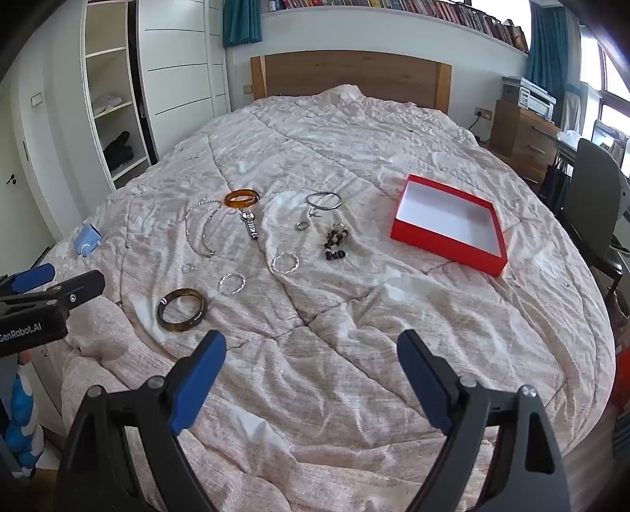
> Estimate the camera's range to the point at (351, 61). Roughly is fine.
1.31 meters.
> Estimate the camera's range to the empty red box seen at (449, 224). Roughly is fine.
0.41 meters.
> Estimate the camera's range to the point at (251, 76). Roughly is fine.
1.55 meters.
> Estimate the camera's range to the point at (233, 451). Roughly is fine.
0.16 meters.
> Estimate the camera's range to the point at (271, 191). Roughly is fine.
0.50 meters.
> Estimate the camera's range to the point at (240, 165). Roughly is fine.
0.63 meters.
